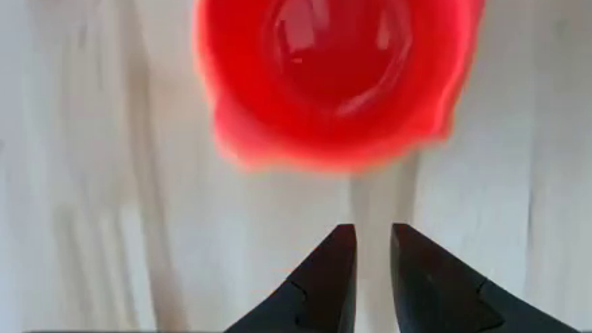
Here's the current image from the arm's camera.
Prompt: Checking: how far is the point at 569,301 from my camera right now?
A) 0.199 m B) 0.334 m
Response: A) 0.199 m

Prompt: Which has the larger depth value, the point at 227,163 or the point at 449,309?
A) the point at 449,309 B) the point at 227,163
Response: B) the point at 227,163

Prompt: How far into the scene is the point at 227,275, counting from the camera?
A) 0.419 m B) 0.206 m C) 0.852 m D) 0.101 m
Response: B) 0.206 m

Prompt: how far away is the point at 197,124 from the camera in this shot
A) 0.655 m B) 0.356 m C) 0.193 m
Response: C) 0.193 m

Prompt: Depth of the point at 165,89 from the viewer?
A) 0.191 m B) 0.346 m
Response: A) 0.191 m

Prompt: How far away does the point at 104,35 sit from the point where this was shot?
A) 0.041 m B) 0.188 m C) 0.088 m D) 0.402 m
Response: B) 0.188 m

